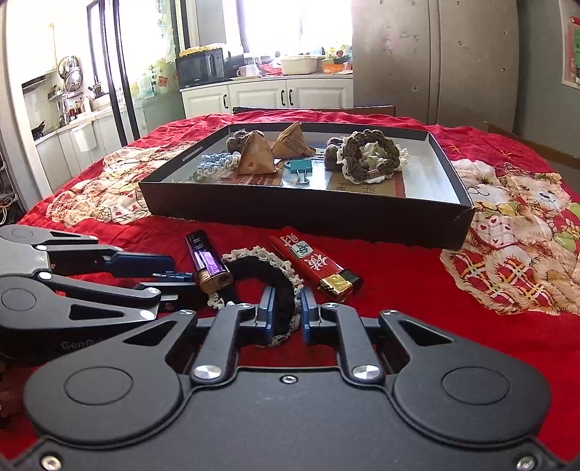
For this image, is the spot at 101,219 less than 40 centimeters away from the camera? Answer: yes
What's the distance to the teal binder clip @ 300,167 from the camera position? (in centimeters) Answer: 31.6 centimeters
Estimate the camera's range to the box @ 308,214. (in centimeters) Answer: 21.6 centimeters
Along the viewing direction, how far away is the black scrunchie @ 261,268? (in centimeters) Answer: 15.8 centimeters
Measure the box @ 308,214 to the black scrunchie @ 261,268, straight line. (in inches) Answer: 2.9 inches
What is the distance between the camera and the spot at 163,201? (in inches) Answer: 10.2 inches
